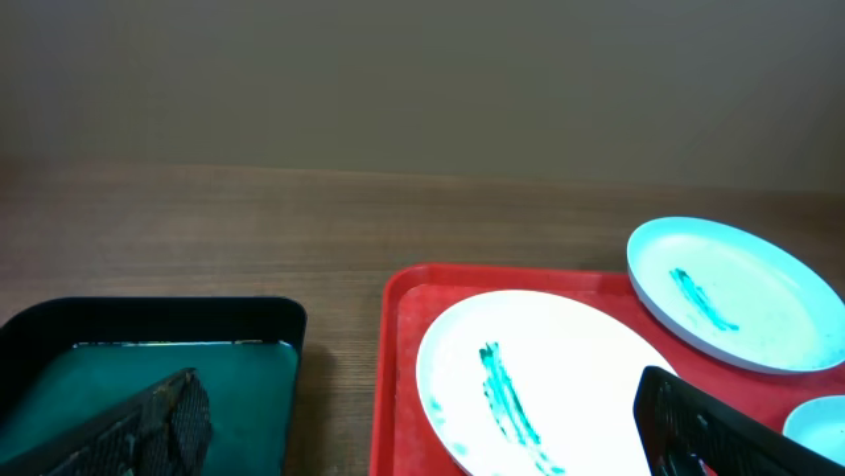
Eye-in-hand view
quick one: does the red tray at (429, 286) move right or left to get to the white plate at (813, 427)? right
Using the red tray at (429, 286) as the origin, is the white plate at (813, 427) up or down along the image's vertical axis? down
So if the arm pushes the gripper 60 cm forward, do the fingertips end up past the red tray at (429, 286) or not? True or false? True.
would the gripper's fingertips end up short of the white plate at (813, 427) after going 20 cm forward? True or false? False.
